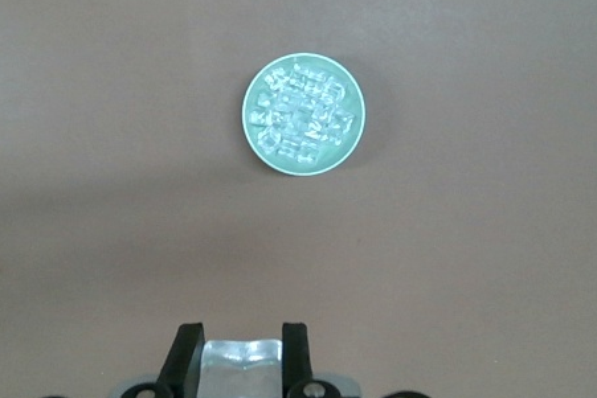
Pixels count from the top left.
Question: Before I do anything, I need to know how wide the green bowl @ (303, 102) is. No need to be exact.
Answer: about 14 cm

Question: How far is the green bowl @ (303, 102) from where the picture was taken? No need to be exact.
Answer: about 58 cm

